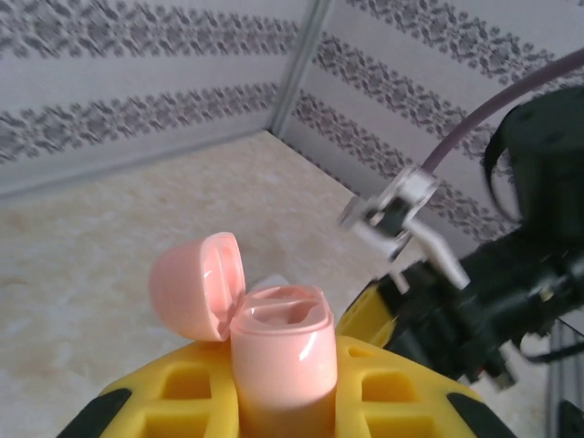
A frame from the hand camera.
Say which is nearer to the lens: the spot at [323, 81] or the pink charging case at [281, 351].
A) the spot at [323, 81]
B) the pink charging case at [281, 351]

B)

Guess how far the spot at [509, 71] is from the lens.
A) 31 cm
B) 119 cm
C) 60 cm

C)

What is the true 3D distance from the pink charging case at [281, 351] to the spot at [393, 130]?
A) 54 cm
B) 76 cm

B)

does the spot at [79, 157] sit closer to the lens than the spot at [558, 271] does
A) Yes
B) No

B)

